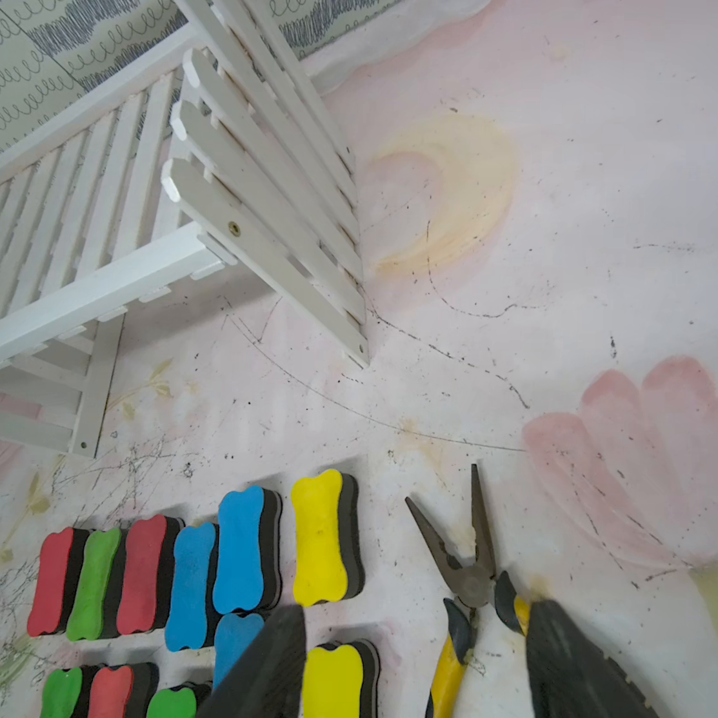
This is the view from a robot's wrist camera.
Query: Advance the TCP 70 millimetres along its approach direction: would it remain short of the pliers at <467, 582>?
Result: Yes
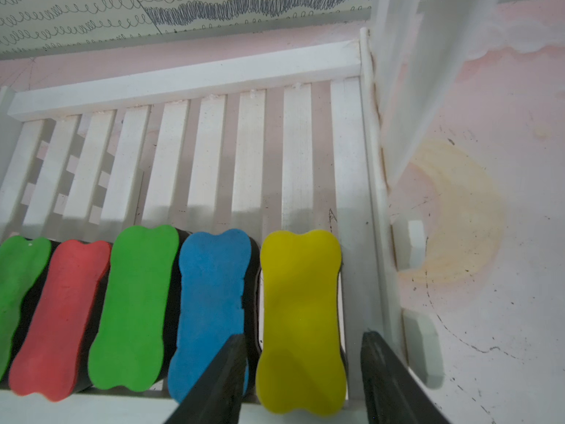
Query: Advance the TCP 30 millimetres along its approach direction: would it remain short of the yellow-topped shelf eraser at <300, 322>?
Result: No
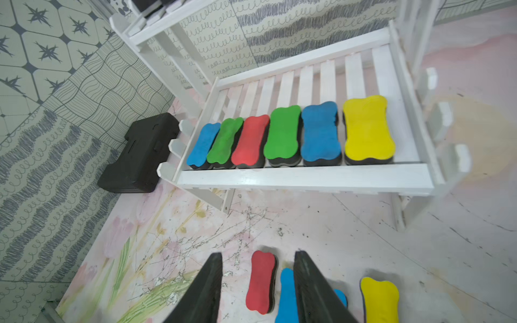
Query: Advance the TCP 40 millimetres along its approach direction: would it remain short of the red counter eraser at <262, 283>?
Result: Yes
